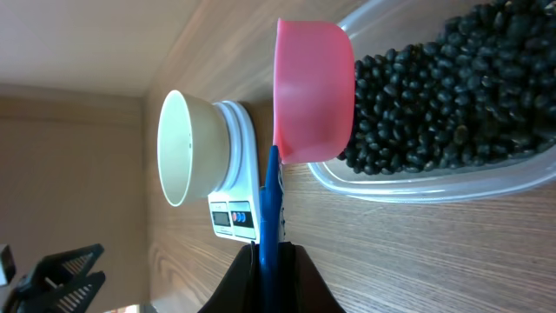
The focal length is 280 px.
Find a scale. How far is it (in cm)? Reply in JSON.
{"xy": [234, 204], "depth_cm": 42.6}
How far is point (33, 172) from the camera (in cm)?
91.2
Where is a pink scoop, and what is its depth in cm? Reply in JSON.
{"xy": [314, 55], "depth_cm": 12.5}
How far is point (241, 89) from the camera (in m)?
0.449
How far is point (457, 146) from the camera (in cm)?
16.7
